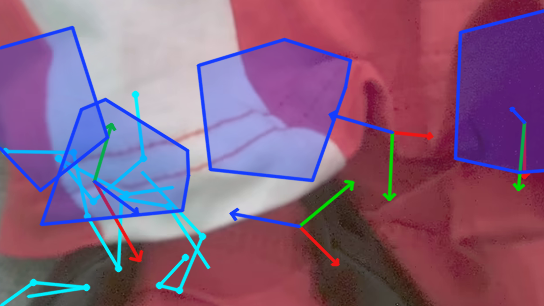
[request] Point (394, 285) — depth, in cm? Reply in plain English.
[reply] Maybe 7.6 cm.
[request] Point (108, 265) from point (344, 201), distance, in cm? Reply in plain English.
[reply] It's about 4.9 cm.
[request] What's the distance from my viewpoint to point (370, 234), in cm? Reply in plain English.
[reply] Its depth is about 8.6 cm.
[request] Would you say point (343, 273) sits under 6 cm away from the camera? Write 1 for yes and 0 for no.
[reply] 0
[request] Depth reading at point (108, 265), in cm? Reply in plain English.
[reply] Depth: 7.3 cm.
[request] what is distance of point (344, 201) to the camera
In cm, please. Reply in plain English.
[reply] Maybe 9.3 cm.
